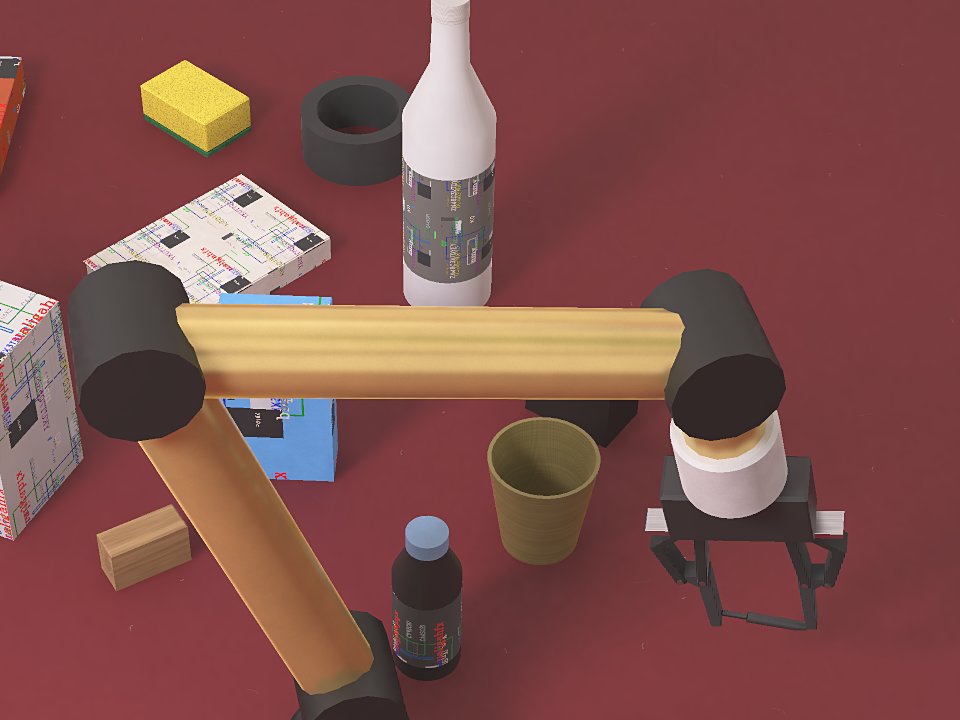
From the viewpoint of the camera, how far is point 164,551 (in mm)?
1572

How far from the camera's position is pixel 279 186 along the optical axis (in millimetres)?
1924

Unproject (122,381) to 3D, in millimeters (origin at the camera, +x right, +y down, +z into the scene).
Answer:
(-190, 11, 1119)

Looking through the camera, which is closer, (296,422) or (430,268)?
(296,422)

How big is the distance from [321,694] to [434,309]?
31.4 cm

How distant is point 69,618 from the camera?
155.2cm

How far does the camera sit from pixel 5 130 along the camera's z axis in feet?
6.367

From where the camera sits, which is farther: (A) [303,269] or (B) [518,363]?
(A) [303,269]

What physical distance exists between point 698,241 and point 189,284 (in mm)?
453

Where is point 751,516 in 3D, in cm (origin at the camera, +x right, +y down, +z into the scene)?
(17.0, 9.8, 132.0)

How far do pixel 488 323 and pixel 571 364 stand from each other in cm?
5.2

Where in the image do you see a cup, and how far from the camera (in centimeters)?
[542, 471], 161.6 centimeters

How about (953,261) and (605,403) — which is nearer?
(605,403)

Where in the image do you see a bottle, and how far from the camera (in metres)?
[426, 602], 1.457 metres

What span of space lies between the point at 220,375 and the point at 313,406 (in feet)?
1.505

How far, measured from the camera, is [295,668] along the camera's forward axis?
134.5 centimetres

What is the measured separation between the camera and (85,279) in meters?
1.157

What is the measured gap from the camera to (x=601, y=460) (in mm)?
1680

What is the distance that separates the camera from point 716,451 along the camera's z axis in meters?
1.251
